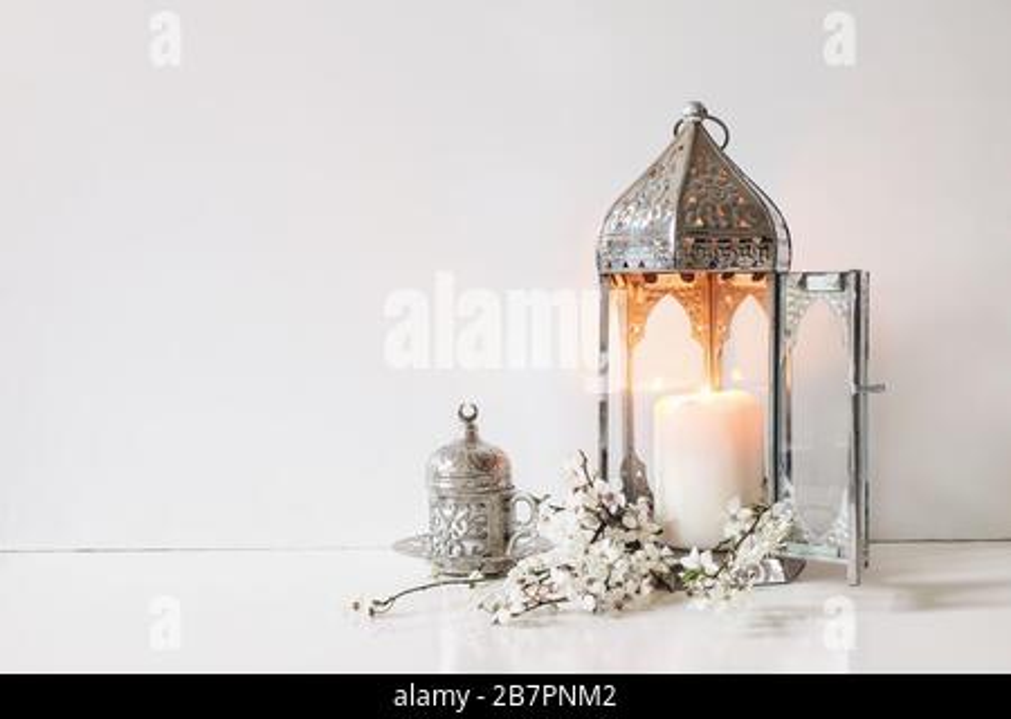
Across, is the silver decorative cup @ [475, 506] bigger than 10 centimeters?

No.

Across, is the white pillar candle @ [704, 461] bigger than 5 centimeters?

Yes.

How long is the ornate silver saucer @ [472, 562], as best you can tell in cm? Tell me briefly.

Roughly 11 centimeters at its longest.

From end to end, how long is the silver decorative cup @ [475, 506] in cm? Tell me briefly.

I'd guess 12 centimeters.

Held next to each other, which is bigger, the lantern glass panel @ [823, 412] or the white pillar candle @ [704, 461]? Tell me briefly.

the lantern glass panel

